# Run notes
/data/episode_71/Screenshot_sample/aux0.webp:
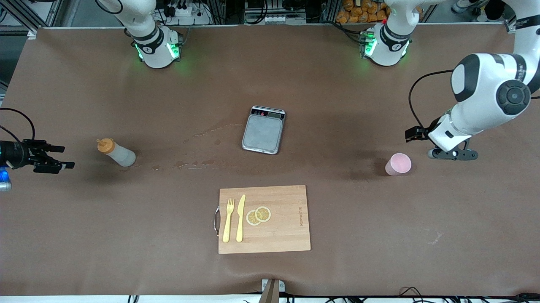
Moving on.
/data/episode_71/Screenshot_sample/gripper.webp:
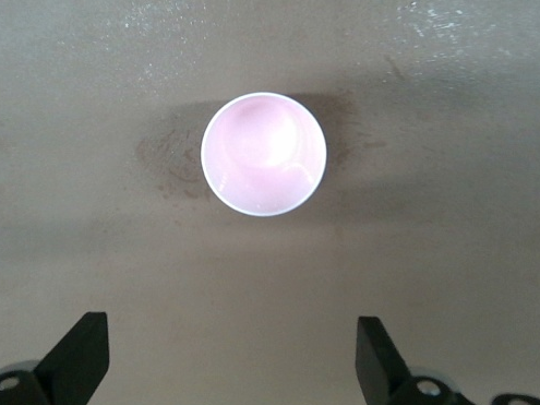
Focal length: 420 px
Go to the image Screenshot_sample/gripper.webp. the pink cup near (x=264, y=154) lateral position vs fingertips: Right 0.5 in
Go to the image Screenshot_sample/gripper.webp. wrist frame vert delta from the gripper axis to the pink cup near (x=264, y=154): Up 2.6 in
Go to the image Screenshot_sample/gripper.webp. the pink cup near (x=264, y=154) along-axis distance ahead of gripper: 6.9 in
